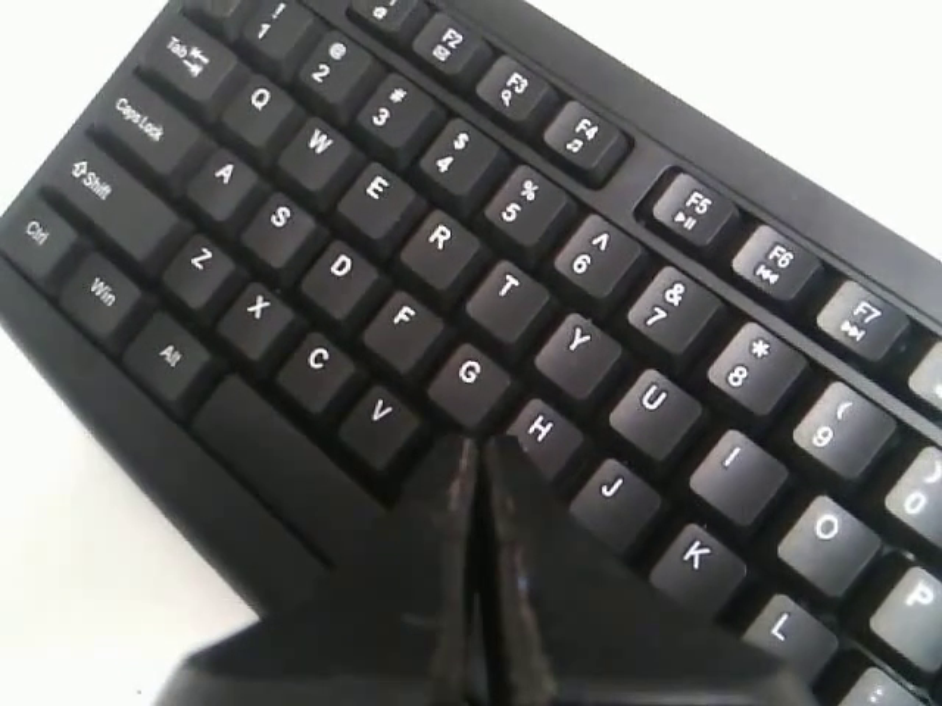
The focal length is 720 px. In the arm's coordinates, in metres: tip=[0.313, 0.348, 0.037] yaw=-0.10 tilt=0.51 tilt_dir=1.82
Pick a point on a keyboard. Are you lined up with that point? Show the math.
Keyboard: pixel (443, 236)
Going straight down, the gripper lands at: (501, 506)
Gap right in the image ≈ -0.014 m
Gap up in the image ≈ 0.057 m
Image right, in the arm's axes = (cos(yaw), sin(yaw)) = (cos(-0.10), sin(-0.10)) = (0.995, -0.100)
Image up, in the arm's axes = (-sin(yaw), cos(yaw)) = (0.100, 0.995)
Move = gap right × image right + gap up × image up = -0.014 × (0.995, -0.100) + 0.057 × (0.100, 0.995) = (-0.008, 0.058) m
Goal = tip + move = (0.313, 0.348) + (-0.008, 0.058) = (0.305, 0.406) m
Distance to move = √((-0.008)² + 0.058²) = 0.059 m
Lined up (within 0.02 m)? 0.059 ≥ 0.02, so no
